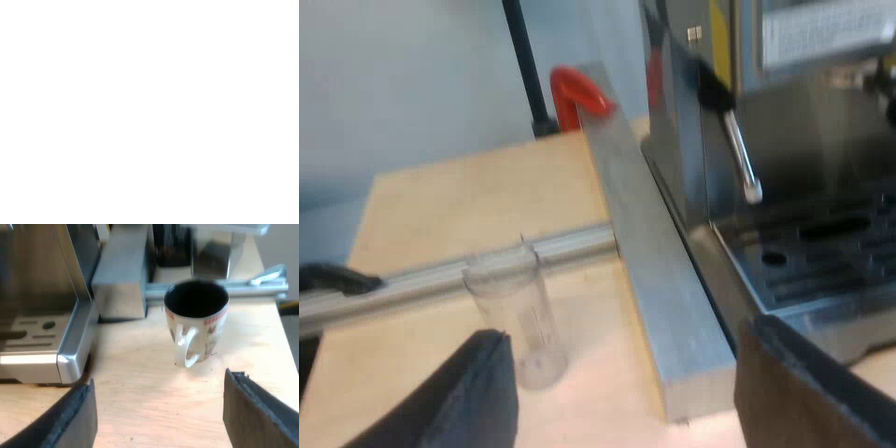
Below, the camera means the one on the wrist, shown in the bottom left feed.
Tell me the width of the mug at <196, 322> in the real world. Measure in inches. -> approximately 2.9 in
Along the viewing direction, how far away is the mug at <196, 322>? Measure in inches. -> approximately 13.3 in
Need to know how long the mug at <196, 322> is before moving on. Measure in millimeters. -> approximately 112 mm
